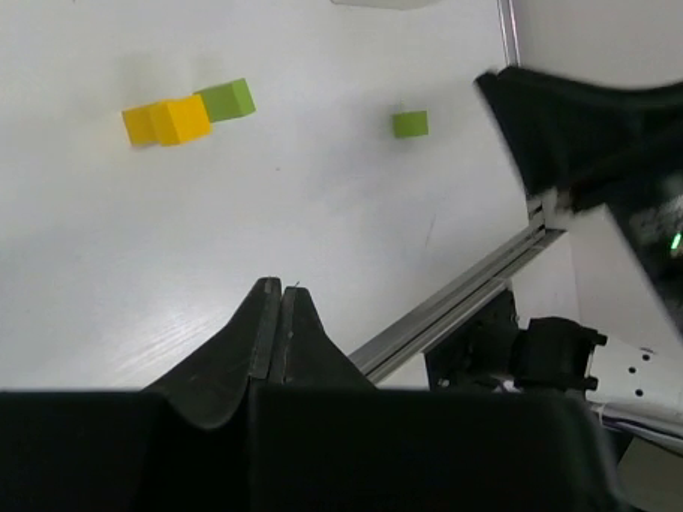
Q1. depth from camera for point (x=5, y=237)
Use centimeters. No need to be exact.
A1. 35 cm

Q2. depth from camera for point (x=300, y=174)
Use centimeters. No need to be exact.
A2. 52 cm

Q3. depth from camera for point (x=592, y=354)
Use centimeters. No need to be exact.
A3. 61 cm

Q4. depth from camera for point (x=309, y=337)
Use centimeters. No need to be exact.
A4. 10 cm

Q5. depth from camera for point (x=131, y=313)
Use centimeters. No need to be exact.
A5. 41 cm

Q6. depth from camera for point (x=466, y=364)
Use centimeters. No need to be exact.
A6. 71 cm

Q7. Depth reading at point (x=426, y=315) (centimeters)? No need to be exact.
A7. 67 cm

